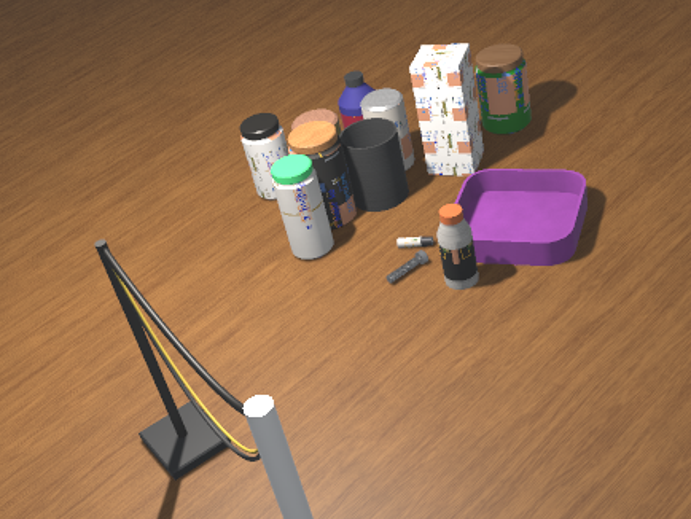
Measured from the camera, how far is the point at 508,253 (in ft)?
4.585

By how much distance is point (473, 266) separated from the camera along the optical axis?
1373 mm

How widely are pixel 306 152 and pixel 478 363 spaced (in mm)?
412

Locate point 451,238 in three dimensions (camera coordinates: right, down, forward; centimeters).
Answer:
(13.7, -2.8, 133.8)

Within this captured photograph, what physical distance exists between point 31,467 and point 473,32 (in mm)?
1175

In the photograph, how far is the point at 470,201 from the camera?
1.539 metres

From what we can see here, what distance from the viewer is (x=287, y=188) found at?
1.430m

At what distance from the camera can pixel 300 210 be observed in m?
1.450

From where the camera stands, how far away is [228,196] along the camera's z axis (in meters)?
1.694

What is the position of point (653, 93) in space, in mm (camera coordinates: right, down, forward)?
(496, -268, 1682)

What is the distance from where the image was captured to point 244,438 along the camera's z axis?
124.5 cm

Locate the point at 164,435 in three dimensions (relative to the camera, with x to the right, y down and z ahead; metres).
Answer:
(-0.221, 0.215, 1.255)

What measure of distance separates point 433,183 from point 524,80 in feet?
0.717

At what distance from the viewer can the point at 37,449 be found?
1.302 metres

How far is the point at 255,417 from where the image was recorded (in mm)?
855

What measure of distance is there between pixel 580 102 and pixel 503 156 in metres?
0.186

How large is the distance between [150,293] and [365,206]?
0.348 metres
